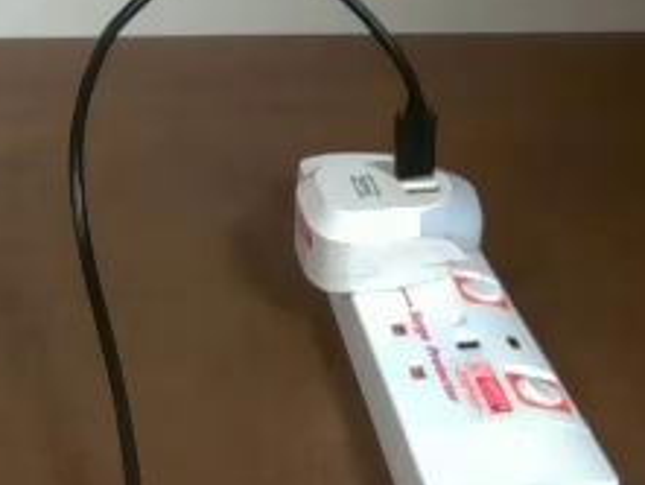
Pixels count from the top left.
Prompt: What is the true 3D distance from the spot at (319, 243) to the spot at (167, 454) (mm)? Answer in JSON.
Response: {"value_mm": 93}

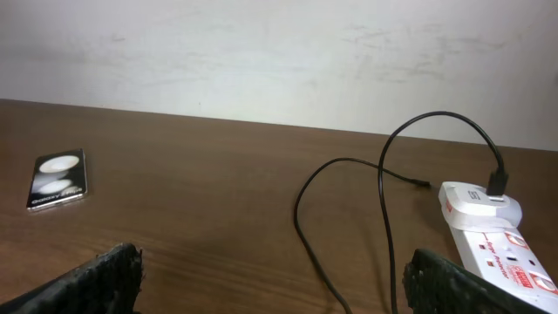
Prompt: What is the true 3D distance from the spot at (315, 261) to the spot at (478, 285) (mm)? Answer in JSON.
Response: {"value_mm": 257}

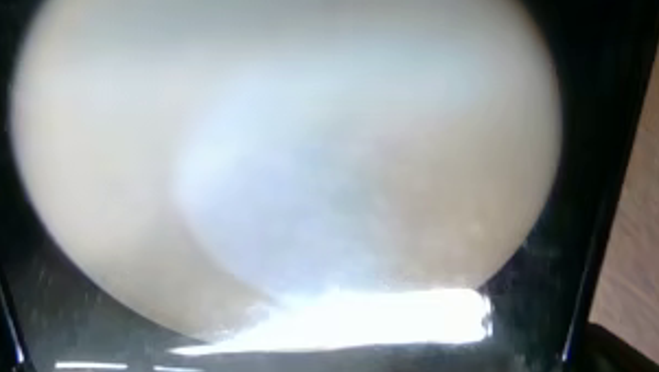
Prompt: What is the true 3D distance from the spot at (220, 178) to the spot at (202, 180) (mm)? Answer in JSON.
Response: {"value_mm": 2}

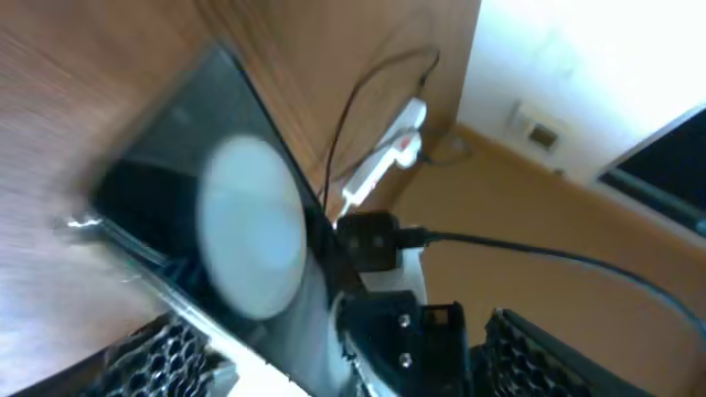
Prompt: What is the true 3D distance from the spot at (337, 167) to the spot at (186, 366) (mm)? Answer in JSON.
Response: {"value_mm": 440}

